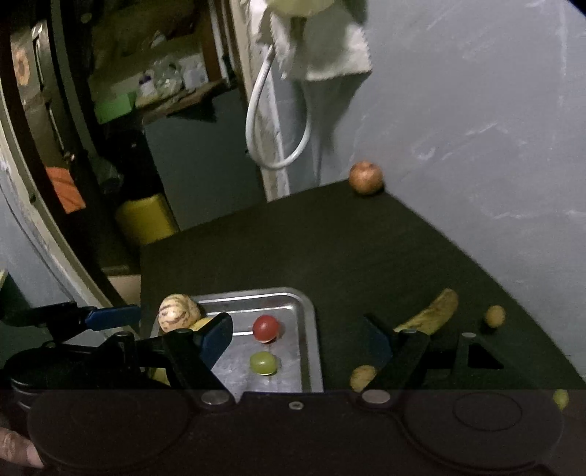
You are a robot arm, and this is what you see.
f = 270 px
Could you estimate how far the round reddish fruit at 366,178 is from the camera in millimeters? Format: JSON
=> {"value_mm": 476}
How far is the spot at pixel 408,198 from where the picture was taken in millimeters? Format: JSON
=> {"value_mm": 467}
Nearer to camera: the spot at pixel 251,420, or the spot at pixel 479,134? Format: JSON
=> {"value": "spot at pixel 251,420"}
